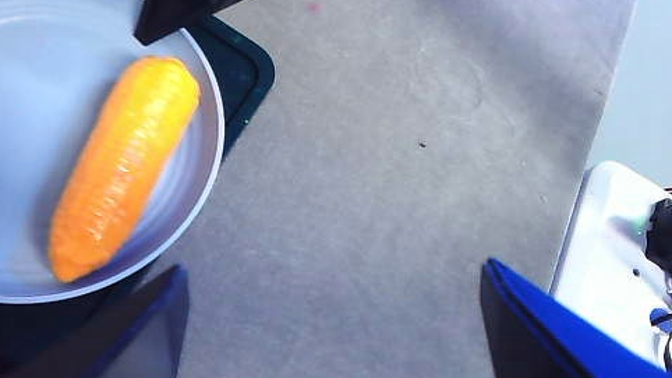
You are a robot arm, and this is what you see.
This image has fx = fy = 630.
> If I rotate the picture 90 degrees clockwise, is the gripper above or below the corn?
below
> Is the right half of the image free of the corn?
yes
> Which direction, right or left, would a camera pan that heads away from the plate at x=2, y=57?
right
